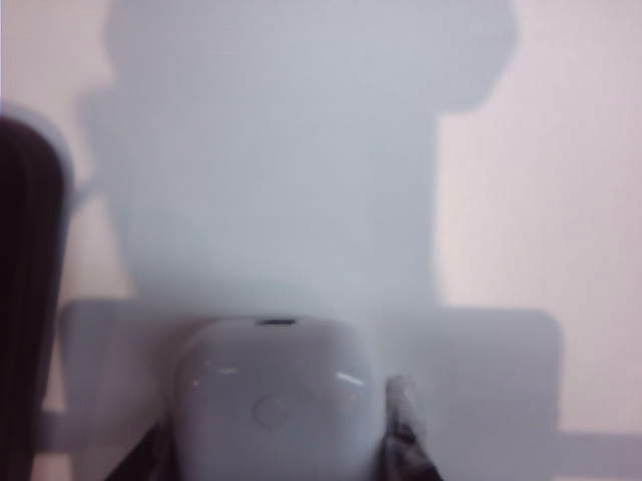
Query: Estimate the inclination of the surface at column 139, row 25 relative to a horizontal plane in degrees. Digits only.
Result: 0
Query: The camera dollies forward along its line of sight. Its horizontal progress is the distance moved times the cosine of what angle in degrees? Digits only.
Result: 80
